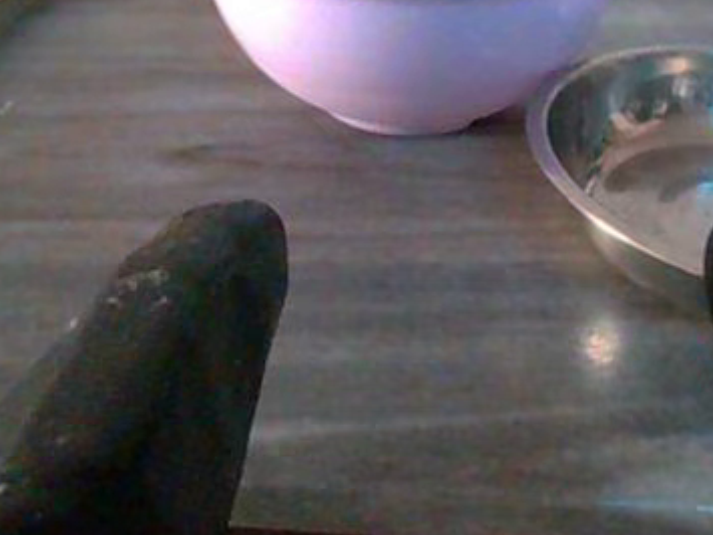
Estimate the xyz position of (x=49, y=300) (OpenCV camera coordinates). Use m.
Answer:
(-0.073, 0.008, 0.207)

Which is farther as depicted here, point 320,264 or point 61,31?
point 61,31

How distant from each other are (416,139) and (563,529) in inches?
5.53

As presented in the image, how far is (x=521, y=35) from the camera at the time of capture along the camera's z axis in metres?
0.222

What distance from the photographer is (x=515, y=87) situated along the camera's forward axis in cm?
24.1

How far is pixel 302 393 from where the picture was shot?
0.589ft

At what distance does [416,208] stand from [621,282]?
0.201 feet

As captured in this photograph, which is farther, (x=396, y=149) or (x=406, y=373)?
(x=396, y=149)

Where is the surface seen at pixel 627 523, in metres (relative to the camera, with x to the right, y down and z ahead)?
(0.052, 0.049, 0.156)

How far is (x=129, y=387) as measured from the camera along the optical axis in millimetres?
66

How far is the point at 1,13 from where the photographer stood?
341 millimetres

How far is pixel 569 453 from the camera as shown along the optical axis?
16.4cm

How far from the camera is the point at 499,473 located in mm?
163

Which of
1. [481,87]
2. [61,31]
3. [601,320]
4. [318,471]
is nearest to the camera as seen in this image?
[318,471]

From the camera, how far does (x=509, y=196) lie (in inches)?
9.20

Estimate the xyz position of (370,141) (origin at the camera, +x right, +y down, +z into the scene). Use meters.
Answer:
(0.005, -0.040, 0.262)

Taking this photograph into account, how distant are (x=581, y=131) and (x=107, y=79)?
0.175 m

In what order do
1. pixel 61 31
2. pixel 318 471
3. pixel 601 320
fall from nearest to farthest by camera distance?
pixel 318 471
pixel 601 320
pixel 61 31

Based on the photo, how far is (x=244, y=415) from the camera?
0.089 meters

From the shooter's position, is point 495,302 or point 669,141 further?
point 669,141

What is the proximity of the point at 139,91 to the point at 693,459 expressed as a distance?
223mm

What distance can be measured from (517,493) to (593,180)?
4.11 inches

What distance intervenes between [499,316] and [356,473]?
54 millimetres
